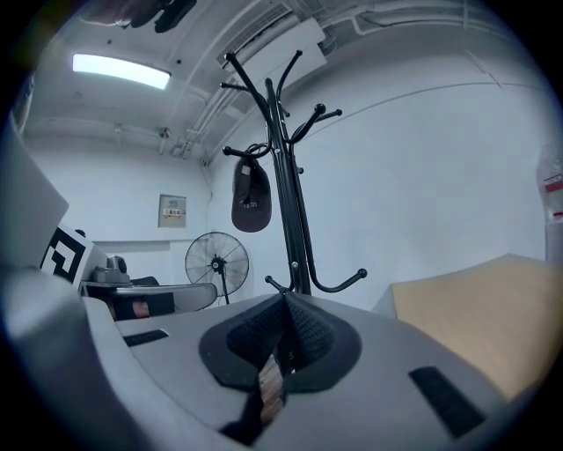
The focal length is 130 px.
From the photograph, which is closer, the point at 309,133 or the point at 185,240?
the point at 309,133

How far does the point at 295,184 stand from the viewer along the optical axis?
0.944 ft

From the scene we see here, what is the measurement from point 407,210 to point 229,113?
247.7cm

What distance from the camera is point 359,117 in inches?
34.72

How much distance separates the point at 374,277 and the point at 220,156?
275.3cm

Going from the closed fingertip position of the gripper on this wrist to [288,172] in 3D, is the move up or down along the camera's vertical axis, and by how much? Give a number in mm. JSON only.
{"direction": "up", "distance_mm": 174}

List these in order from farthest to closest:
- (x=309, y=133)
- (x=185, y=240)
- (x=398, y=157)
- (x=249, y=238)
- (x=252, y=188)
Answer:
(x=185, y=240), (x=249, y=238), (x=309, y=133), (x=398, y=157), (x=252, y=188)

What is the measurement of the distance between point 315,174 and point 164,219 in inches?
85.61

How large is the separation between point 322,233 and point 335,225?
0.435 feet

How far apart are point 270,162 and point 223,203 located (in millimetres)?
1005

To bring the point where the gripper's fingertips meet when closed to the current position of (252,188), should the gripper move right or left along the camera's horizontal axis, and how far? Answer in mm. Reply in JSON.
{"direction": "left", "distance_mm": 116}

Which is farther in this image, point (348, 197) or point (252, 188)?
point (348, 197)

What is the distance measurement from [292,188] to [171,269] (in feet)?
7.518

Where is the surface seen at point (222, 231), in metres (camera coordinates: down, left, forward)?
(0.058, 0.966, 1.953)

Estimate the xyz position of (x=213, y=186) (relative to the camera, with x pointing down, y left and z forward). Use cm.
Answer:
(-74.1, 128.1, 218.0)

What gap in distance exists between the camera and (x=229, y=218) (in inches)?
73.00

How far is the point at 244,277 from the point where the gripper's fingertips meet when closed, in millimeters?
1734

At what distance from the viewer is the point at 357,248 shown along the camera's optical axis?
92.5 centimetres

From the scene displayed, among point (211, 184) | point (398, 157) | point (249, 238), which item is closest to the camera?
point (398, 157)

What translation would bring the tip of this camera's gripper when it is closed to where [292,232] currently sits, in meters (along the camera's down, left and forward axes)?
(-0.044, -0.023, 0.155)

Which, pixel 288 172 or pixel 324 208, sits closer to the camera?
pixel 288 172

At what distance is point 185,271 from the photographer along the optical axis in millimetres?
1758

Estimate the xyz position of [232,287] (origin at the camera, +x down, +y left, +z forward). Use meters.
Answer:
(0.814, 0.702, 1.651)

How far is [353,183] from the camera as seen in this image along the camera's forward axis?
95.0cm

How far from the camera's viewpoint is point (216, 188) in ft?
6.893

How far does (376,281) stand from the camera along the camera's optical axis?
832 millimetres

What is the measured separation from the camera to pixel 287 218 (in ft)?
0.881
